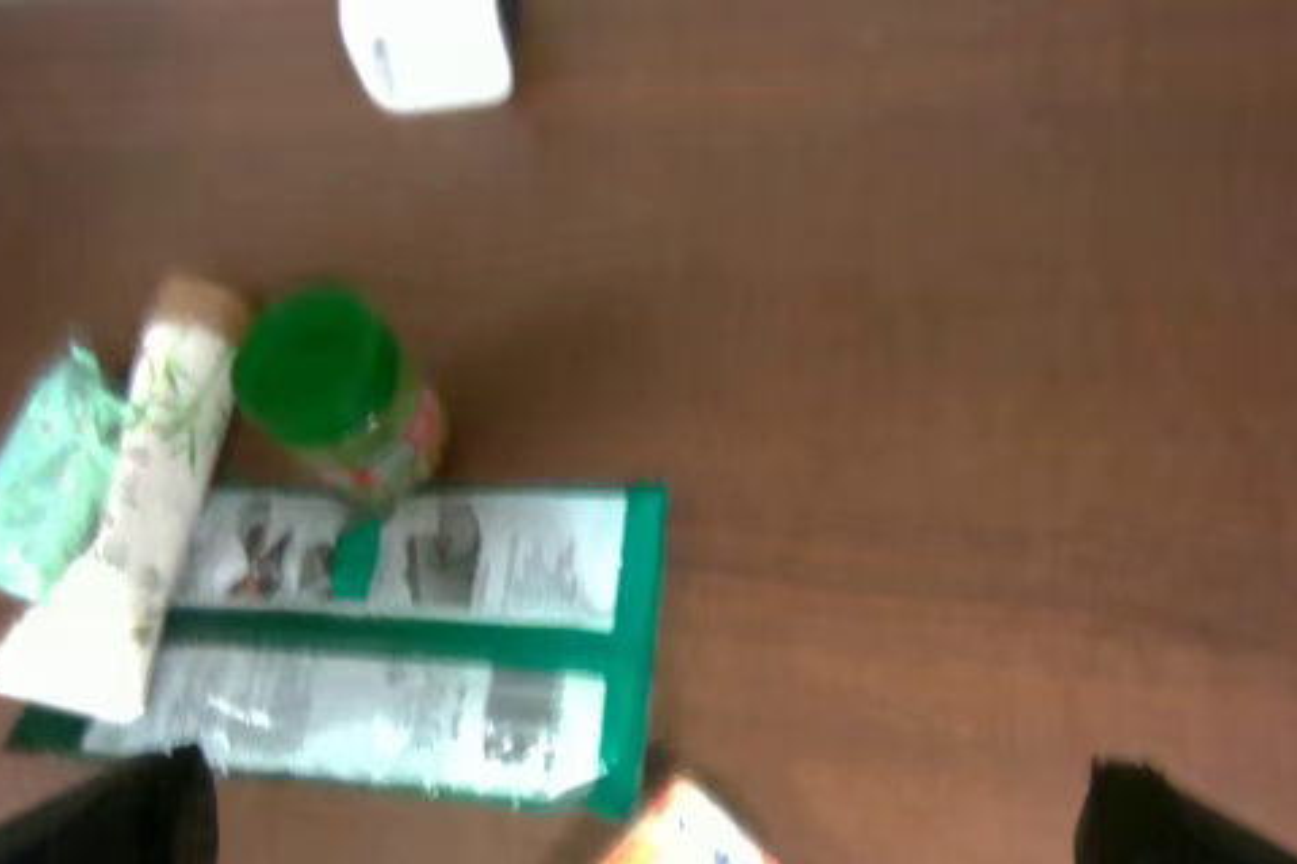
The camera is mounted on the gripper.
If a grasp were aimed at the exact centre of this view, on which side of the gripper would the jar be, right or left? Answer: left
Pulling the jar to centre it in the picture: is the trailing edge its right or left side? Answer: left
